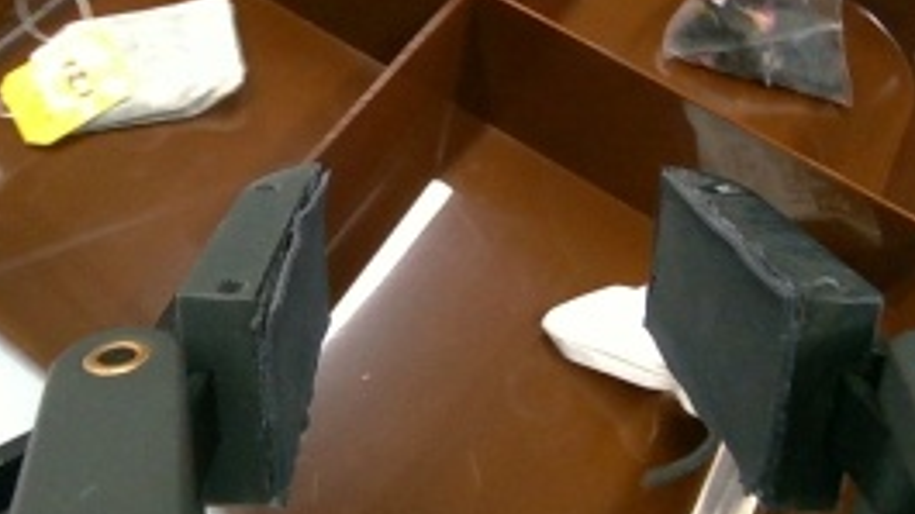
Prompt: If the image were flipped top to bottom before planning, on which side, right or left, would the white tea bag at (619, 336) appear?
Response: right

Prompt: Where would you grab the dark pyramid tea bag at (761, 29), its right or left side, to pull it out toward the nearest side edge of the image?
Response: right

